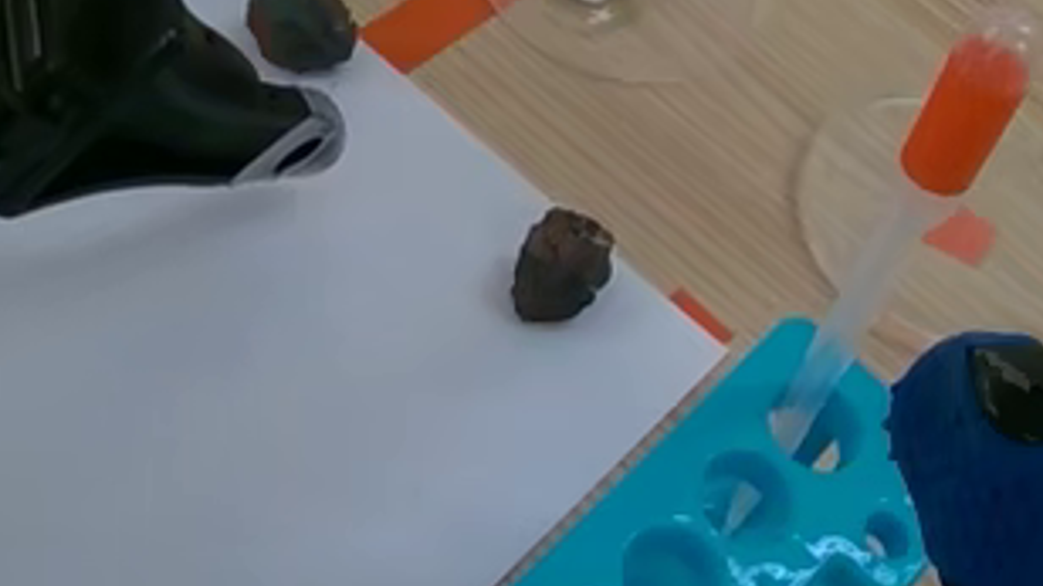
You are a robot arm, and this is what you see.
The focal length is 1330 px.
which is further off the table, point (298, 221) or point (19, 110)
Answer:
Point (19, 110).
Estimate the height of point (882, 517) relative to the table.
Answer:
~7.1 cm.
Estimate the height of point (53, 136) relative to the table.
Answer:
~6.6 cm.
